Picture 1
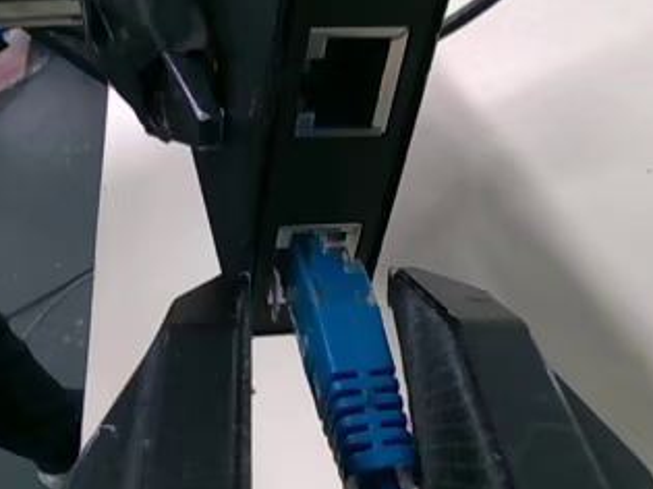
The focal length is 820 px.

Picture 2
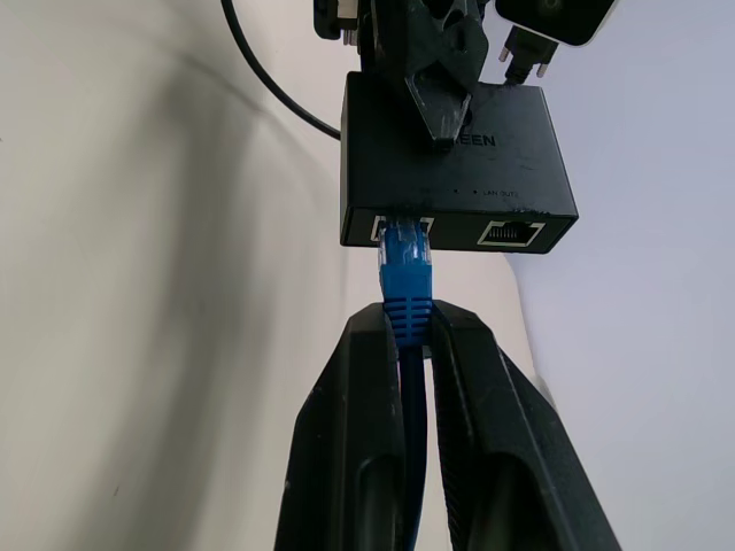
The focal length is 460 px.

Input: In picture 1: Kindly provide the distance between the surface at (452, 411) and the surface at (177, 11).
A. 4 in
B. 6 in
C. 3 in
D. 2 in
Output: C.
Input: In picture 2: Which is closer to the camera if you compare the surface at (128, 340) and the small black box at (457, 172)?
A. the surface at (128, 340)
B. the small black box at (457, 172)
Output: B.
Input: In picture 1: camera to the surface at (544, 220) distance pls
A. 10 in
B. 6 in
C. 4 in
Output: A.
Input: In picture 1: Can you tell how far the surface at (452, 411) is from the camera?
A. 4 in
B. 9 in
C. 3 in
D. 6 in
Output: C.
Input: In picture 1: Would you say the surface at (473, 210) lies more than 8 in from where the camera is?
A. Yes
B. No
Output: A.
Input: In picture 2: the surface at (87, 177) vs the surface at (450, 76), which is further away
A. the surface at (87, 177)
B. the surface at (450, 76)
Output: A.
